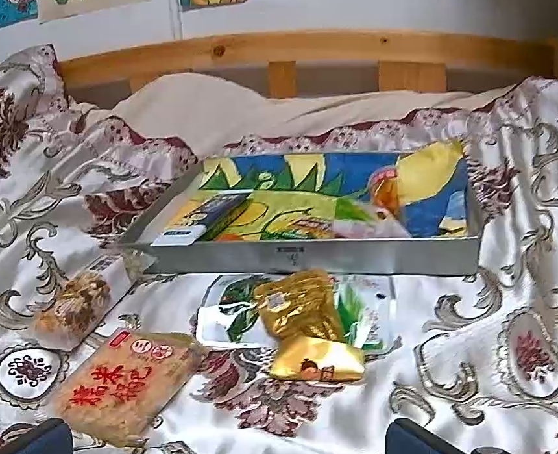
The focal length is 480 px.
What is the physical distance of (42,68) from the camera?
2.533 ft

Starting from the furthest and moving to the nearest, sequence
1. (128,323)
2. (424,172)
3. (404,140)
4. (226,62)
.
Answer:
1. (226,62)
2. (404,140)
3. (424,172)
4. (128,323)

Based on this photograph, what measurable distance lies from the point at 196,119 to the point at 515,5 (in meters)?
0.636

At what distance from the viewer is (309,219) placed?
20.56 inches

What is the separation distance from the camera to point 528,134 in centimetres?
61.1

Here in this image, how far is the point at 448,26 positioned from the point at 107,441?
0.864 meters

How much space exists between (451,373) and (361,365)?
0.065m

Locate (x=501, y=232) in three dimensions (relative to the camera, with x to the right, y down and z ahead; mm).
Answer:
(224, -1, 454)

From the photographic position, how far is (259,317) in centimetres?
38.3

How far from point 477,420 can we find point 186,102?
689 mm

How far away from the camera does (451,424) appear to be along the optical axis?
25.7 centimetres

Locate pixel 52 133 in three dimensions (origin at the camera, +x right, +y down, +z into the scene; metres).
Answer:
(-0.360, -0.163, 0.721)

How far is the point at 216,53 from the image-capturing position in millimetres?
838

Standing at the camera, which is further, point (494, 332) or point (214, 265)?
point (214, 265)

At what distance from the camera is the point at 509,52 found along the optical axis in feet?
2.497

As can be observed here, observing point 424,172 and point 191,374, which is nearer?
point 191,374

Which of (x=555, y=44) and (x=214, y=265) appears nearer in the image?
(x=214, y=265)

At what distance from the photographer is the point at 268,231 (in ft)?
1.753

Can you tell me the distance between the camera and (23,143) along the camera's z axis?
0.693 metres

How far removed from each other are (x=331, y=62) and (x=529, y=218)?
0.490 m

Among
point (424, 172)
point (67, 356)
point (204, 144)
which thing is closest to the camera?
point (67, 356)

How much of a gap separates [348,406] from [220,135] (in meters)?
0.560

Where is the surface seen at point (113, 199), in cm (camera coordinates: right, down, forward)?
(-20.5, -3.9, 58.3)
